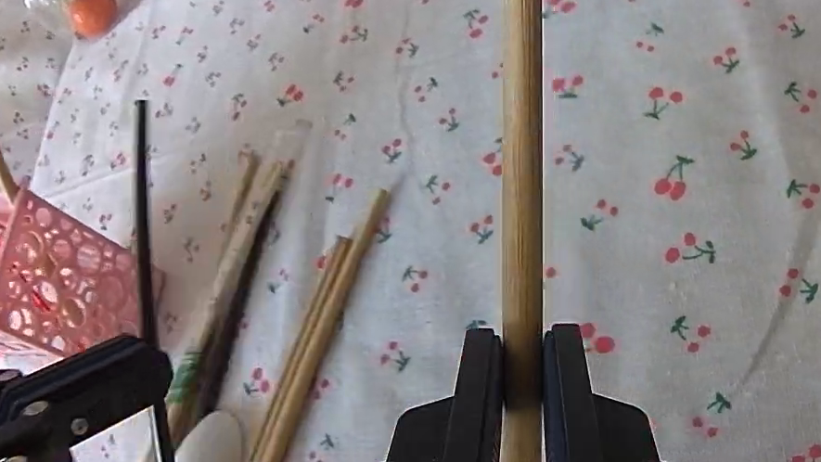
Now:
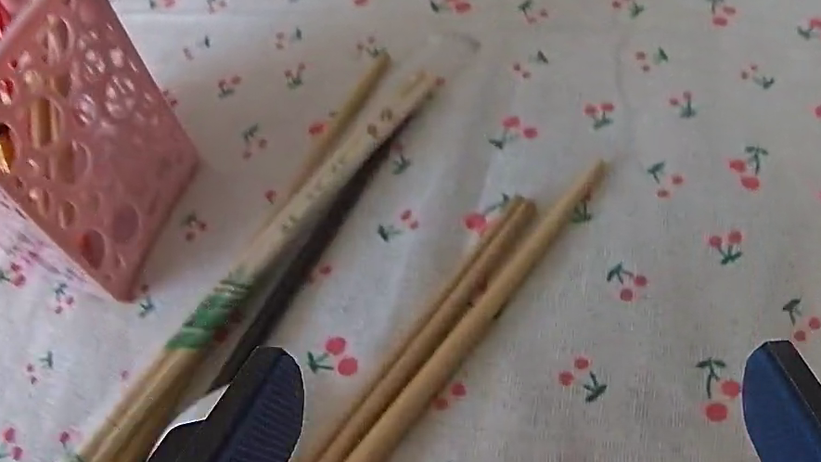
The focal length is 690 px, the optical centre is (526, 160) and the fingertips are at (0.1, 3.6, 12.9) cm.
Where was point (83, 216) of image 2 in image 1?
[92, 343]
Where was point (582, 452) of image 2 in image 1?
[399, 408]
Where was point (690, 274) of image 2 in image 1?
[457, 258]
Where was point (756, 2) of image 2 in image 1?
[505, 1]
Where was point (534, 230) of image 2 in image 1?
[346, 260]
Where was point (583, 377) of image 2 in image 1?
[395, 355]
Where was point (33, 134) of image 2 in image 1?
[40, 305]
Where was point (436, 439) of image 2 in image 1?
[317, 420]
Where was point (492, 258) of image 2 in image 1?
[326, 289]
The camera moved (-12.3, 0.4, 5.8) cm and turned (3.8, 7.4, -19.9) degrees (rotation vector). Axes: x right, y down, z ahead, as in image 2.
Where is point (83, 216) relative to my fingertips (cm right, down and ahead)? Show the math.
In image 1: (92, 343)
Lens distortion: too large to triangulate
Estimated depth ~ 18.5 cm
Right of the camera ~ -14.0 cm
Down from the camera ~ 1.8 cm
From the fingertips = (right, down, depth) - fingertips = (-14.0, 1.8, 18.5) - (0.1, 3.6, 12.9) = (-14.1, -1.8, 5.6) cm
If I closed now, would that point be between the fingertips? no
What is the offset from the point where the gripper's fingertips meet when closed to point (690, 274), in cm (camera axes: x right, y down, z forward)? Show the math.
In image 1: (457, 258)
Lens distortion: small
With the camera's turn undone = (457, 258) rotated by (-3.8, -7.4, 19.9) degrees = (327, 261)
Parallax in x = 327 - 690 = -363 px
Pixels from centre = 327 - 526 = -199 px
Depth = (focal length * move right - pixels from centre * move ahead) / parallax = (690 * (-12.3) - (-199) * 5.8) / (-363) = (-8487 - (-1154.2)) / (-363) = -7332.8 / (-363) = 20.2 cm
Right of the camera = (x - centre x) * depth / focal length = (690 - 526) * 20.2 / 690 = 4.8 cm
Down from the camera = (y - centre y) * depth / focal length = (274 - 160) * 20.2 / 690 = 3.3 cm
From the fingertips = (right, down, depth) - fingertips = (4.8, 3.3, 20.2) - (0.1, 3.6, 12.9) = (4.7, -0.3, 7.3) cm
If I closed now, would that point be between the fingertips? no
